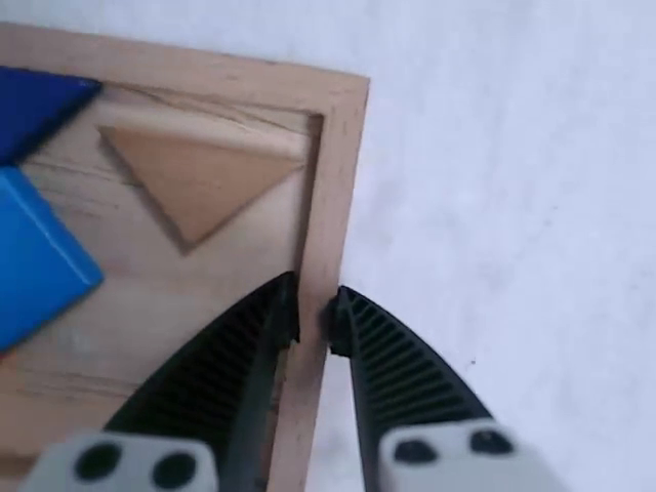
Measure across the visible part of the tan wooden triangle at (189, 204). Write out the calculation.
True size ≈ 2.8 cm
Edge pixels: (183, 239), (202, 142)
Size in the image = √((202 - 183)² + (239 - 142)²) = 99 px
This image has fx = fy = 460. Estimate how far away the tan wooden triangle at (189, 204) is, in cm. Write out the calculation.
Distance = focal length · true size / size in the image = 460 · 2.8 / 99 = 13.0 cm
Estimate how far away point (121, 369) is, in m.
0.140
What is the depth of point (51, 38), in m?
0.123
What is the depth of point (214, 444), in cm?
8.0
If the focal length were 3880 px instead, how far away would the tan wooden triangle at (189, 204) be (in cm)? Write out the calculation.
Distance = focal length · true size / size in the image = 3880 · 2.8 / 99 = 109.7 cm
